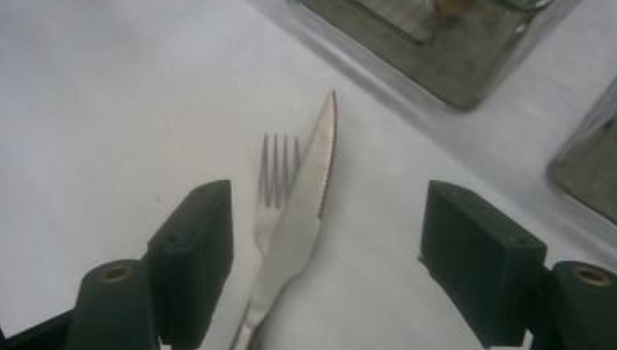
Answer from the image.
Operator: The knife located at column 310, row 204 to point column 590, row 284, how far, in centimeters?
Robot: Approximately 12.4 centimeters.
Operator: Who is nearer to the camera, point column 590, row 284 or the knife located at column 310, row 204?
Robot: Point column 590, row 284 is closer to the camera.
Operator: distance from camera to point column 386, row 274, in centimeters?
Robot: 17.8 centimeters from the camera.
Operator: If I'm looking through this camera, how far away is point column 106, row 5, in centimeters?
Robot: That's 26.5 centimeters.
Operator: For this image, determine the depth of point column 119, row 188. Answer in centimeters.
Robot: Estimated at 20.9 centimeters.
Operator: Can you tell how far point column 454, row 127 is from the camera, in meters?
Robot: Around 0.202 meters.
